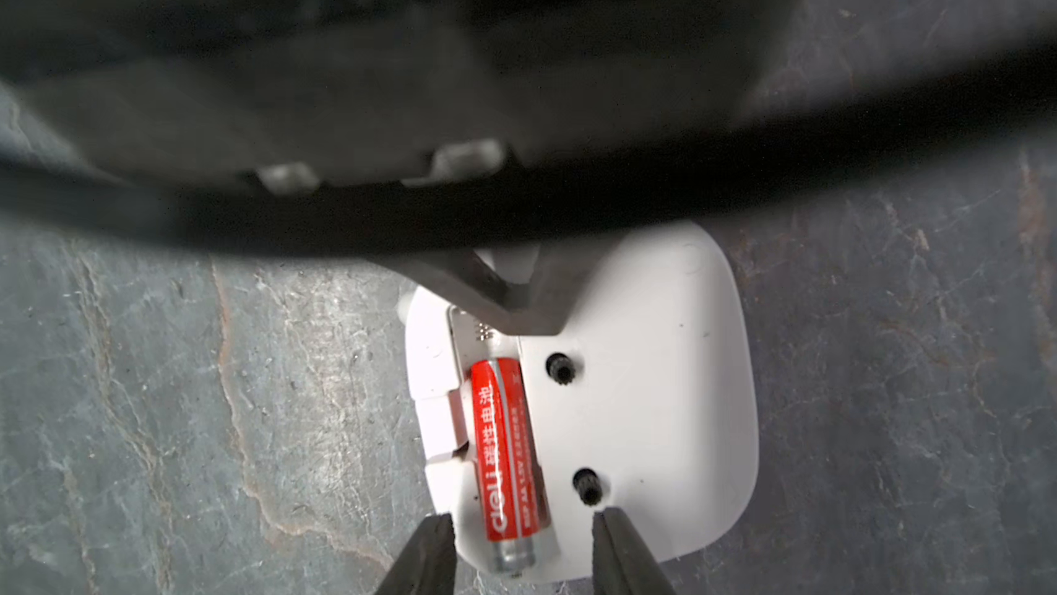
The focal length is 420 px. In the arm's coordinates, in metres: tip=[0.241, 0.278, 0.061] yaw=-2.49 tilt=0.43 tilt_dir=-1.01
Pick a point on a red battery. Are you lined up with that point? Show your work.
Red battery: at (505, 467)
Going straight down, the gripper lands at: (524, 518)
Offset right in the picture ≈ -0.005 m
Offset up in the picture ≈ 0.012 m
Picture right, in the arm's axes = (cos(yaw), sin(yaw)) = (cos(-2.49), sin(-2.49)) = (-0.795, -0.606)
Picture up, in the arm's axes = (-sin(yaw), cos(yaw)) = (0.606, -0.795)
Move = offset right × picture right + offset up × picture up = -0.005 × (-0.795, -0.606) + 0.012 × (0.606, -0.795) = (0.011, -0.007) m
Goal = tip + move = (0.241, 0.278) + (0.011, -0.007) = (0.252, 0.271) m
Length of the move = √(0.011² + (-0.007)²) = 0.013 m
Lined up (within 0.02 m)? 0.013 < 0.02, so yes
